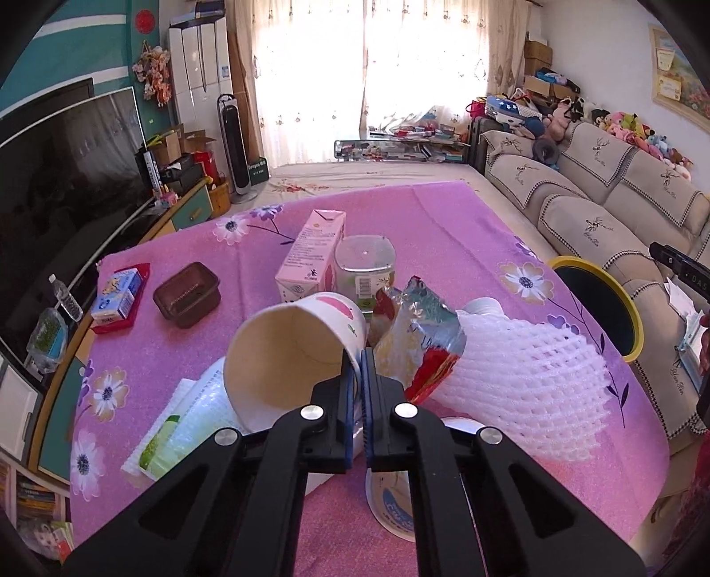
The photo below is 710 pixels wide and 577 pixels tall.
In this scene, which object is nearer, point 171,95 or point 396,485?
point 396,485

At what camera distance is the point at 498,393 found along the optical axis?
5.40 inches

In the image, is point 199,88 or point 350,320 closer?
point 350,320

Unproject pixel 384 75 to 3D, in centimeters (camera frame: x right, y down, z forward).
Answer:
(31.6, -208.4, 200.1)

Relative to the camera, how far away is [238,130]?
5.964 feet

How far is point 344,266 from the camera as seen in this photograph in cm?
19.8

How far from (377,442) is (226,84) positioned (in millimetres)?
2640

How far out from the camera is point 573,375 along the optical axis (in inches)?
4.83

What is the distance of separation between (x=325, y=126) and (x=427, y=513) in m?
2.867

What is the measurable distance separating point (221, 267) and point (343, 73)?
263.7 centimetres

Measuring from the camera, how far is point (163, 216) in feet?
4.194

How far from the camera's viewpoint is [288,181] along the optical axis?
76.06 inches

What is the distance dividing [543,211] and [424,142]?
1389 millimetres

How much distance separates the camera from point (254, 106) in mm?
2078

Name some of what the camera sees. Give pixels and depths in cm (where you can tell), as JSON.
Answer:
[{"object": "white paper cup", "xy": [292, 350], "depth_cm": 14.9}, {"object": "pink flowered tablecloth", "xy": [443, 231], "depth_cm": 35.4}, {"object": "crumpled foil wrapper", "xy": [417, 328], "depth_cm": 13.1}, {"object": "white foam net", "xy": [524, 381]}]

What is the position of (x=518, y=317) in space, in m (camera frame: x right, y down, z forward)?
(0.173, 0.025, 0.244)

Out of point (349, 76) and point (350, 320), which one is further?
point (349, 76)

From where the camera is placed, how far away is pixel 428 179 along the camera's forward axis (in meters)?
1.884
